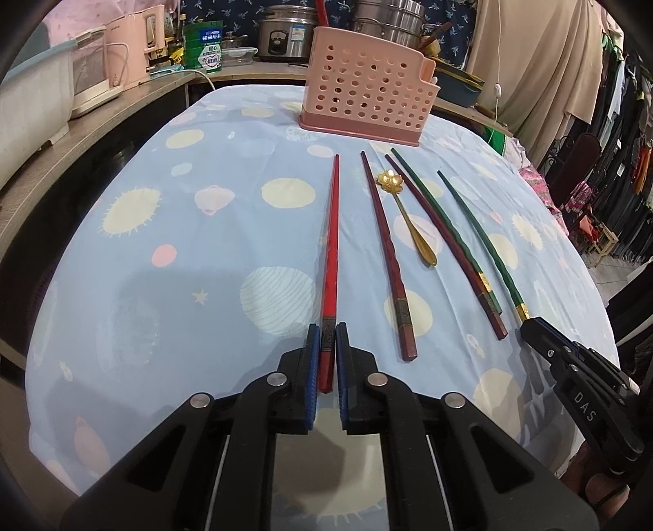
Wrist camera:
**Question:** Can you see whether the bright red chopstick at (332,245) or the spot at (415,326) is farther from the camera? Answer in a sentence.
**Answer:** The bright red chopstick at (332,245), it's more distant.

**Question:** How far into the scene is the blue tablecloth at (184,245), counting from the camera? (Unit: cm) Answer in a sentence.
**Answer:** It's roughly 15.5cm from the lens.

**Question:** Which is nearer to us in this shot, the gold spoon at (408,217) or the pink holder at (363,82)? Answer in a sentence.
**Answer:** It's the gold spoon.

